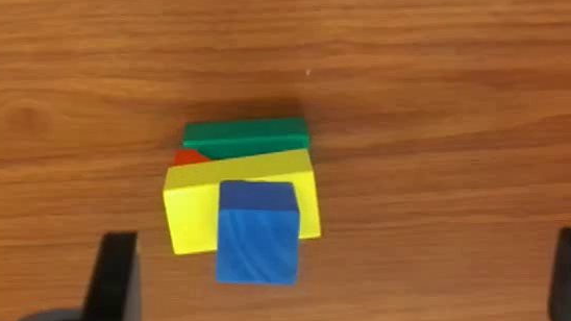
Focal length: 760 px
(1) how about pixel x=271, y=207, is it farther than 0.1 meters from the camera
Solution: yes
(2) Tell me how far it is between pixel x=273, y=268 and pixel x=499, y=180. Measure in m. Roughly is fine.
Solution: about 0.17 meters
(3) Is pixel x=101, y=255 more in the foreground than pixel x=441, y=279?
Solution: yes
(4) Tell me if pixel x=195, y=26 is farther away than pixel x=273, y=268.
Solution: yes
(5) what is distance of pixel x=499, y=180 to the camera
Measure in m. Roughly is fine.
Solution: about 0.39 meters
